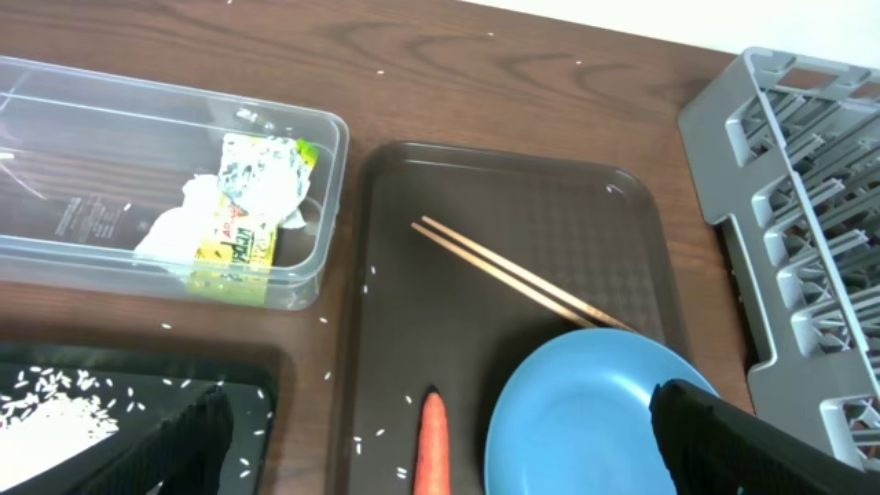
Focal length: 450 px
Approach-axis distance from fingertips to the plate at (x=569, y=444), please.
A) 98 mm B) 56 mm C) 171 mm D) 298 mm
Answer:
C
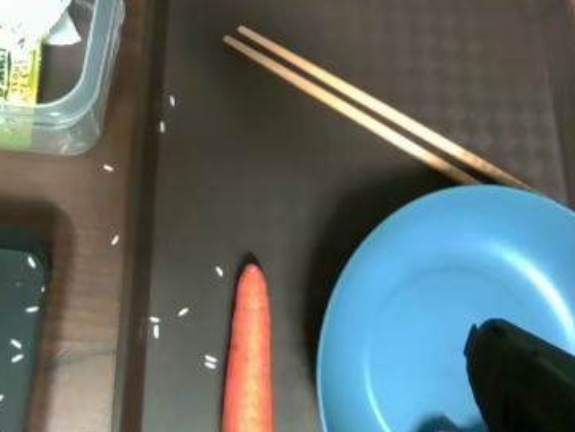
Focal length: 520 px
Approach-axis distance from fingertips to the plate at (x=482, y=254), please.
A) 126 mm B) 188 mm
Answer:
B
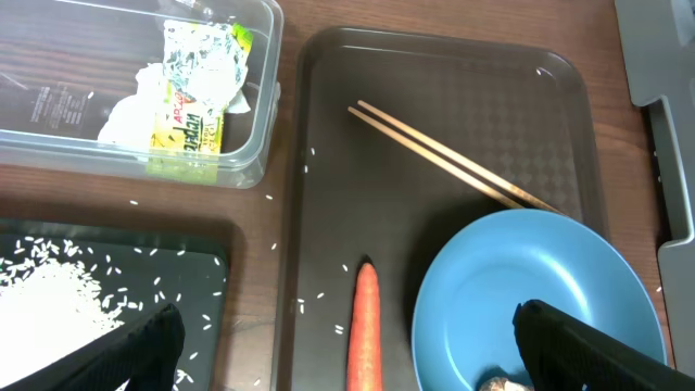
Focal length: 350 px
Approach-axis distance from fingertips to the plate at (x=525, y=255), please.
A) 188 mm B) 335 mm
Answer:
A
